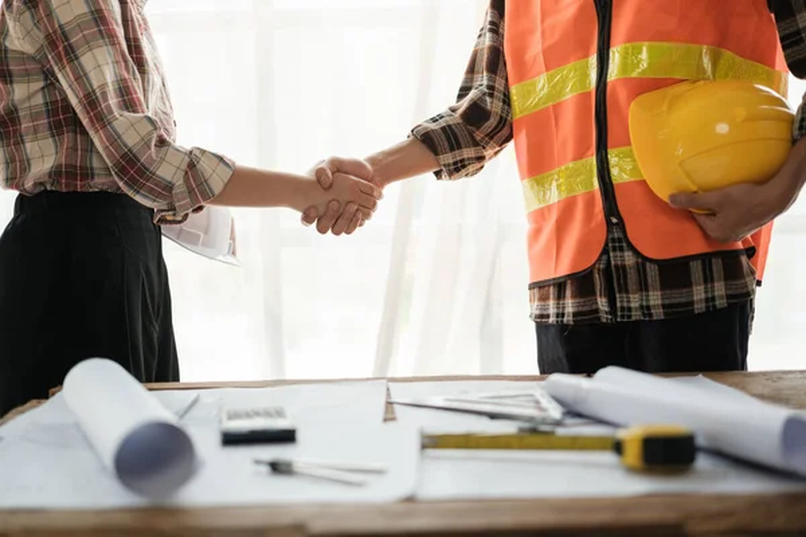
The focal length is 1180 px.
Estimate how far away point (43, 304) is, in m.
2.091
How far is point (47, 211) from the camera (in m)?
2.099
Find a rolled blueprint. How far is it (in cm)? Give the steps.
Position in the image: (129, 428)
Opposite edges: (75, 365), (180, 486)
Span in the image = sqrt((180 - 75)**2 + (486 - 365)**2) = 160 px
Physical span ~ 17.3 cm
Depth = focal length * physical span / span in the image = 1180 * 17.3 / 160 = 127.6 cm
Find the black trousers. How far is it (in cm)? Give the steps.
Position in the image: (649, 345)
Opposite edges: (539, 351), (748, 337)
Span in the image = sqrt((748 - 539)**2 + (351 - 337)**2) = 209 px
Physical span ~ 35.4 cm
Depth = focal length * physical span / span in the image = 1180 * 35.4 / 209 = 199.9 cm
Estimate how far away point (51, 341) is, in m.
2.105
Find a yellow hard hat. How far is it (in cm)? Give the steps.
Position in the image: (709, 134)
Opposite edges: (632, 142), (791, 126)
Span in the image = sqrt((791 - 632)**2 + (142 - 126)**2) = 160 px
Physical span ~ 25.3 cm
Depth = focal length * physical span / span in the image = 1180 * 25.3 / 160 = 186.6 cm
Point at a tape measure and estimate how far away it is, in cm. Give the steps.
Position in the image: (623, 445)
Opposite edges: (422, 439), (696, 450)
Span in the image = sqrt((696 - 422)**2 + (450 - 439)**2) = 274 px
Physical span ~ 28.7 cm
Depth = focal length * physical span / span in the image = 1180 * 28.7 / 274 = 123.6 cm
